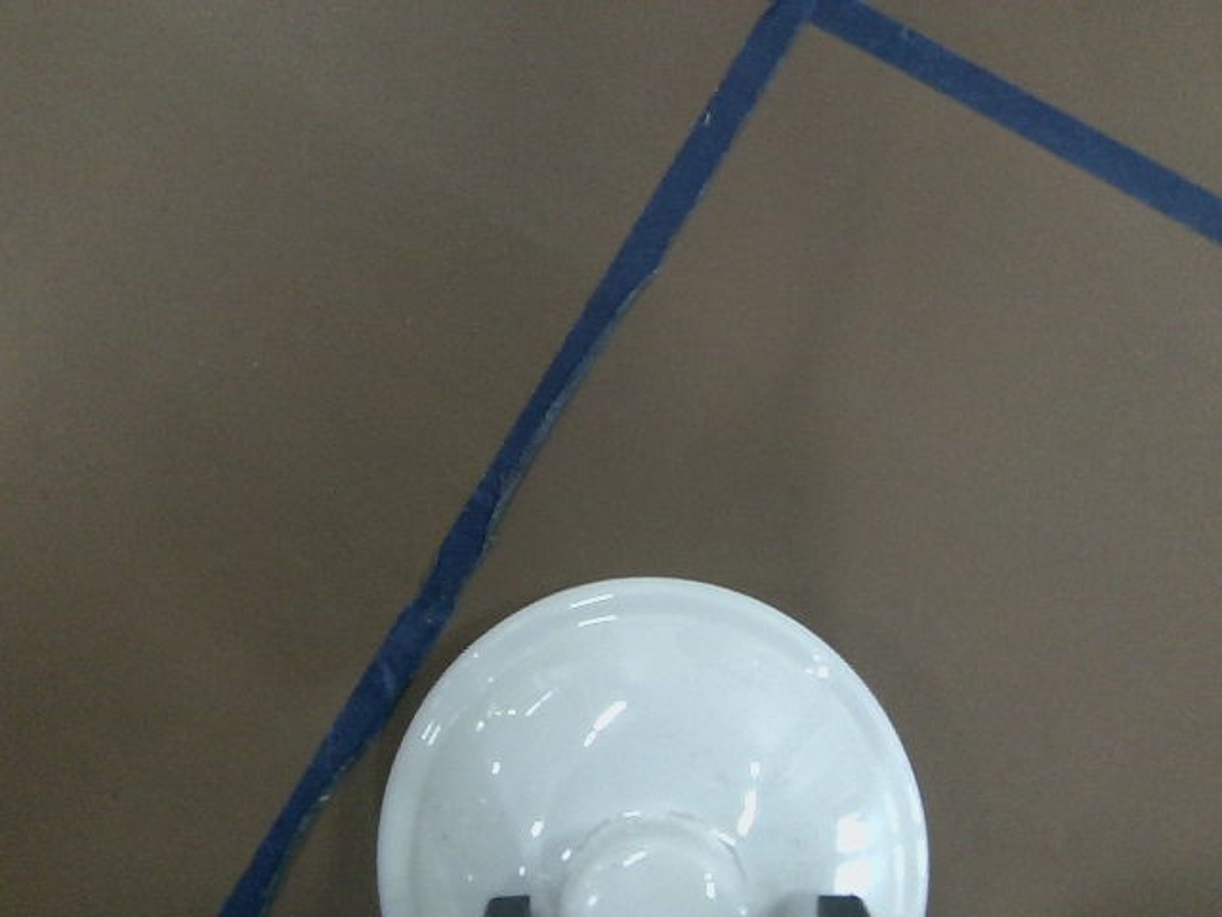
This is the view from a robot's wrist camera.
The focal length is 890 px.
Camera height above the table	19.3 centimeters
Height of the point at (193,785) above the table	0.0 centimeters
